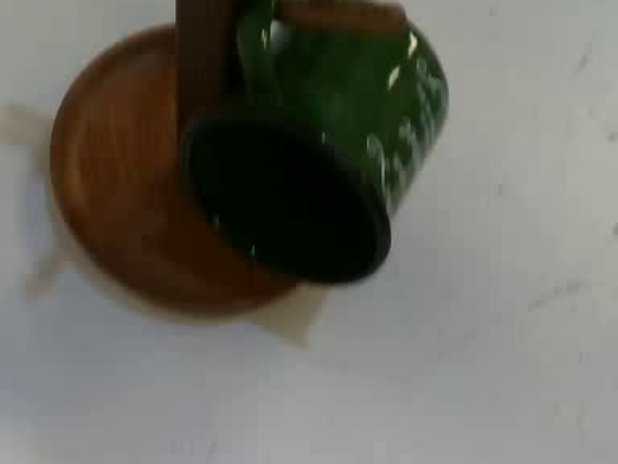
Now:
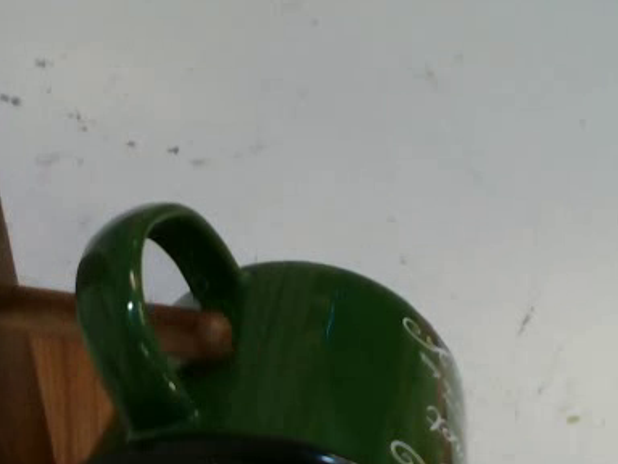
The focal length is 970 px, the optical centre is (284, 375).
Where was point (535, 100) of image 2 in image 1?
out of view
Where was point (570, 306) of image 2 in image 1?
out of view
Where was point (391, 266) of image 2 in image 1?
[480, 16]
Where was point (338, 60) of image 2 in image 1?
out of view
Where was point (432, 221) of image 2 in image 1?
out of view
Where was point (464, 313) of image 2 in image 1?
[535, 54]
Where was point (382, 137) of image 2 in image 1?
out of view
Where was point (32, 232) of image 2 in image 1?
out of view
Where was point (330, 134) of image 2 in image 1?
out of view
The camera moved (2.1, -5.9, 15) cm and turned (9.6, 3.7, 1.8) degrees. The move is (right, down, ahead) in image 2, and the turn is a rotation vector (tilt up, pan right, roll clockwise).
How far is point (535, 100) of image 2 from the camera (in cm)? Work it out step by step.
Same point in image 1: out of view, so can't triangulate
Depth ≈ 46.1 cm
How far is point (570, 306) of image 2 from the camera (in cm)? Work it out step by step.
Same point in image 1: out of view, so can't triangulate
Depth ≈ 41.0 cm
